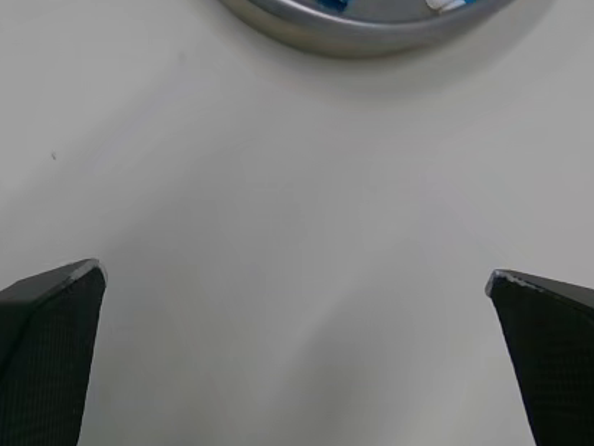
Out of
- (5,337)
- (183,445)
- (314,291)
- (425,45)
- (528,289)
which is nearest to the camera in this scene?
(5,337)

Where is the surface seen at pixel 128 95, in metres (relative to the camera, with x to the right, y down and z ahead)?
(-0.051, -0.038, 0.166)

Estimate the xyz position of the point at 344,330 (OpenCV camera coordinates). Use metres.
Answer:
(0.013, 0.031, 0.161)

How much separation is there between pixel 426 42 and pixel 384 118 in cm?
2.7

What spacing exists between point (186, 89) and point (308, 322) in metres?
0.079

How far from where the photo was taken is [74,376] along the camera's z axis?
0.082 m

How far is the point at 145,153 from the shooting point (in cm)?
16.2

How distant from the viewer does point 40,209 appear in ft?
0.491

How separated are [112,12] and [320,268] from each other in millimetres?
102

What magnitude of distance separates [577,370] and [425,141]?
118 millimetres

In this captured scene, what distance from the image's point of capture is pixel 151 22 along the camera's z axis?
175 mm

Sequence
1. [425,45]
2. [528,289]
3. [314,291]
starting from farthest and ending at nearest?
[425,45], [314,291], [528,289]

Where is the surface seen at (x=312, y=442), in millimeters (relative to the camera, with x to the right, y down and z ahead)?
(4, 59, 150)

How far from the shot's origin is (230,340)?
15.2 centimetres

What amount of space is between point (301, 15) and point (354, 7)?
34 millimetres

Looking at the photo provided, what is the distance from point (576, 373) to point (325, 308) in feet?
0.292

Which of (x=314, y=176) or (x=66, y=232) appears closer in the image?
(x=66, y=232)

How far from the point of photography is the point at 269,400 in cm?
15.0

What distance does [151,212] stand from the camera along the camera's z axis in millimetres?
157

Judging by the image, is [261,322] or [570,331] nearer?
[570,331]

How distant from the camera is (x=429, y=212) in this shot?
179mm

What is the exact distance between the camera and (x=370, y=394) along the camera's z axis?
0.515ft

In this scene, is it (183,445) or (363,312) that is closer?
(183,445)
